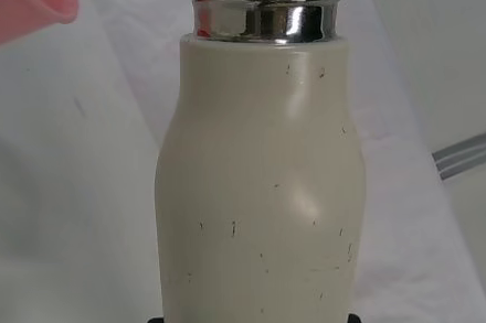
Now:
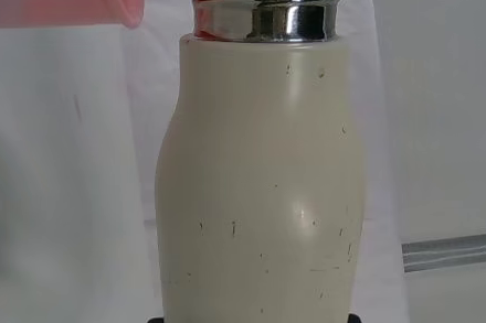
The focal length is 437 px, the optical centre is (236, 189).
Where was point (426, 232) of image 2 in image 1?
[458, 132]
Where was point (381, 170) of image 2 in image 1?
[389, 83]
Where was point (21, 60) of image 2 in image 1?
[13, 79]
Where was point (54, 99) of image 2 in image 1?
[54, 105]
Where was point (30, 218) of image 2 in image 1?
[60, 210]
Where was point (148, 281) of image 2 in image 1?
hidden
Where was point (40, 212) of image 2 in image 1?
[68, 203]
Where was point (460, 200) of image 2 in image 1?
[485, 90]
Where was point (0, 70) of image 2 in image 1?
out of view
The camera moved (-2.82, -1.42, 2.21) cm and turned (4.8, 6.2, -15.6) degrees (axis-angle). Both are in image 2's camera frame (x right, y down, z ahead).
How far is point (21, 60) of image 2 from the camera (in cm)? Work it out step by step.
Same point in image 1: (13, 79)
Lens distortion: small
Corrected for the turn = (13, 79) rotated by (-4.8, -6.2, 15.6) degrees = (-8, 48)
Parallax in x = -8 - 21 = -29 px
Pixels from centre = -8 - 236 = -244 px
Depth = (focal length * move right - pixels from centre * move ahead) / parallax = (437 * (-2.82) - (-244) * 2.21) / (-29) = (-1232.34 - (-539.24)) / (-29) = -693.1 / (-29) = 23.9 cm
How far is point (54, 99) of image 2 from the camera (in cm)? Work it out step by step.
Same point in image 1: (54, 105)
Lens distortion: small
Corrected for the turn = (54, 105) rotated by (-4.8, -6.2, 15.6) degrees = (26, 85)
Parallax in x = 26 - 54 = -28 px
Pixels from centre = 26 - 236 = -210 px
Depth = (focal length * move right - pixels from centre * move ahead) / parallax = (437 * (-2.82) - (-210) * 2.21) / (-28) = (-1232.34 - (-464.1)) / (-28) = -768.24 / (-28) = 27.4 cm
